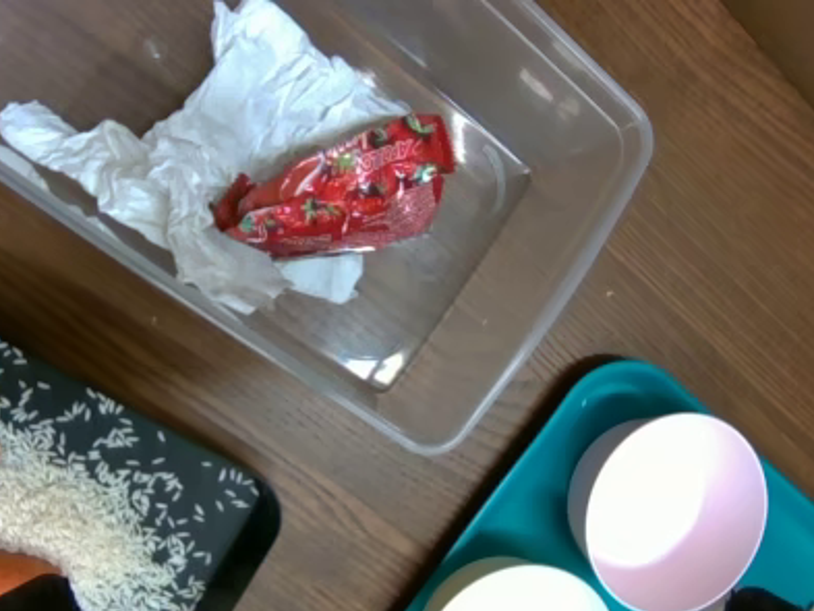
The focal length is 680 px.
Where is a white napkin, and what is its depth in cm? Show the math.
Position in the image: (282, 100)
Opposite edges: (148, 240), (306, 38)
Apparent size = sqrt((306 - 148)^2 + (240 - 38)^2) = 256 px
True size: about 12.7 cm
Depth = focal length * true size / apparent size = 680 * 12.7 / 256 = 33.7 cm
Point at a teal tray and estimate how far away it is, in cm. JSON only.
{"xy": [810, 566], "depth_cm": 47.0}
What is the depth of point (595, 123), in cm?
31.2
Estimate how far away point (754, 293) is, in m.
0.44
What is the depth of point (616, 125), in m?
0.30
